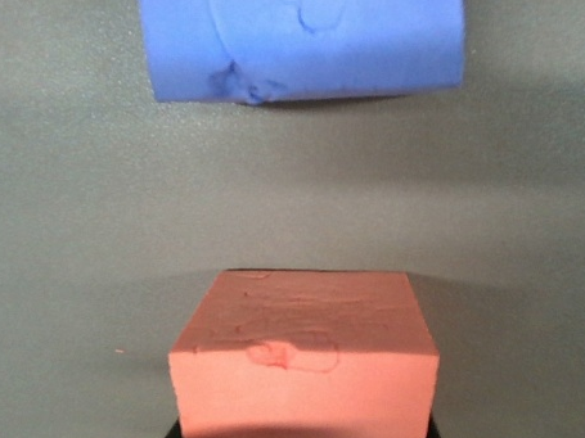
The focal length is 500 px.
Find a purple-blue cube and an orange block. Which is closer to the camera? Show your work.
Purple-blue cube: at (300, 17), depth ≈ 9.2 cm
Orange block: at (302, 374), depth ≈ 11.5 cm
Compare the depths: 9.2 < 11.5
Closer: purple-blue cube
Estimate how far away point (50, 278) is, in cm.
17.5
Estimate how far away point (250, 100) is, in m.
0.100
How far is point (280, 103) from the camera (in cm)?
15.4
